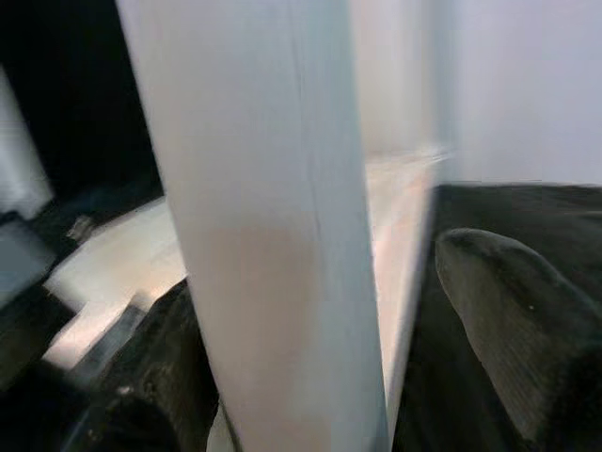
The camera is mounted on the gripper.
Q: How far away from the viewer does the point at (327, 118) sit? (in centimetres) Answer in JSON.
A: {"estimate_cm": 6.0}
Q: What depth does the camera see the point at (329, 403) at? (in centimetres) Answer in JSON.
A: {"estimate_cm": 7.0}
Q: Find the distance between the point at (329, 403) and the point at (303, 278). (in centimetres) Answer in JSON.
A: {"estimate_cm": 2.5}
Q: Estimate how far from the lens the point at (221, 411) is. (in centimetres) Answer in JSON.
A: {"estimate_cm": 6.7}
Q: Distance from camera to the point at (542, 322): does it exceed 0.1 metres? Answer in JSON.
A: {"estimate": false}
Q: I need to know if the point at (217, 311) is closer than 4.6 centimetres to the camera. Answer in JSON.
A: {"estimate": false}
